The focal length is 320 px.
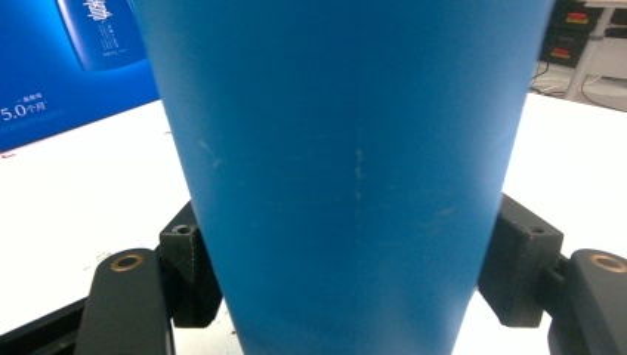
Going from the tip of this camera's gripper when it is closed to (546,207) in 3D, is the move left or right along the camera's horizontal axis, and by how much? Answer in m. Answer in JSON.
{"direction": "right", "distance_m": 0.136}

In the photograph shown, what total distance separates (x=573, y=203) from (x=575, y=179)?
2.8cm

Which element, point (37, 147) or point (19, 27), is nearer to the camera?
point (19, 27)

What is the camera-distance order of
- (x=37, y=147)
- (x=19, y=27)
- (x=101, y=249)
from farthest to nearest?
(x=37, y=147) → (x=19, y=27) → (x=101, y=249)

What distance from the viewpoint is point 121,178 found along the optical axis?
0.800ft

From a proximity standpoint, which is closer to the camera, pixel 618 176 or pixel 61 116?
pixel 618 176

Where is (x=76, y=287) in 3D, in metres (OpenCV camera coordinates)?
(-0.124, 0.058, 0.167)

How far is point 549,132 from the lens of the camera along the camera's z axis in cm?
26.9

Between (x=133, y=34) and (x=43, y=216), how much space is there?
0.201 meters

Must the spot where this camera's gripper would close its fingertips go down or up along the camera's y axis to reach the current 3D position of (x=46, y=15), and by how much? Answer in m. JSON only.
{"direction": "up", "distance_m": 0.143}

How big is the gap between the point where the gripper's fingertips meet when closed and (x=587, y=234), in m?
0.163

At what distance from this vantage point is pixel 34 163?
0.269 meters

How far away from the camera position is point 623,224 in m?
0.185

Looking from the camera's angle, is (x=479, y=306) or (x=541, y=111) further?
(x=541, y=111)

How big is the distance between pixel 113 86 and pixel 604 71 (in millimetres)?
1371

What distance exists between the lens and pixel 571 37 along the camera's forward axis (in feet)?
4.470

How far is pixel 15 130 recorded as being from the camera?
28.5 centimetres

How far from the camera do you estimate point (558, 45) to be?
1.406 metres

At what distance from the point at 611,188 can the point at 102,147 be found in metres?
0.392

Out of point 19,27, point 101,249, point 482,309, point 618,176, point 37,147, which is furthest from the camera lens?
point 37,147

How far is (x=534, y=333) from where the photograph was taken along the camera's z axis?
132 mm

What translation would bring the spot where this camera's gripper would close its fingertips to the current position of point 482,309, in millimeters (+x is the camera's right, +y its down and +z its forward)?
(68, 54, 32)

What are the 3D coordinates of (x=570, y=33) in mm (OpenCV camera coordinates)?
(1096, -613, 1360)

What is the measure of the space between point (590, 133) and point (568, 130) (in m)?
0.015

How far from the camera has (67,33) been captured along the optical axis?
0.284 m

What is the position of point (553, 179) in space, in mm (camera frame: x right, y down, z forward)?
(166, 2, 219)

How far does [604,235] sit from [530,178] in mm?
55
